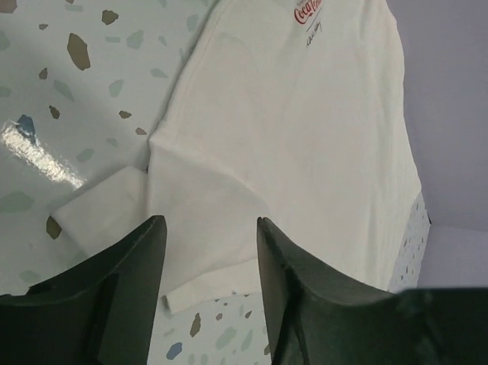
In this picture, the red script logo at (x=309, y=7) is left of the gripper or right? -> right
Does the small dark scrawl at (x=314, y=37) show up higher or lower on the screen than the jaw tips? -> higher
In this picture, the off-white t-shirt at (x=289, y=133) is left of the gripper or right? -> right
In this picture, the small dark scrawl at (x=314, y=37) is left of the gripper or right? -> right
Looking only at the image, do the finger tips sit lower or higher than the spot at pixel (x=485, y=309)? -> higher
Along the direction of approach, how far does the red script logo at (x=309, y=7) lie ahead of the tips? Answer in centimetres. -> 31.7 centimetres
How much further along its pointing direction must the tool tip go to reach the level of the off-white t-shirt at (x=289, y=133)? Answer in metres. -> 0.191 metres
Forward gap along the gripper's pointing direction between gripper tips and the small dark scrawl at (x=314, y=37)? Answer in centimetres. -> 30.2 centimetres
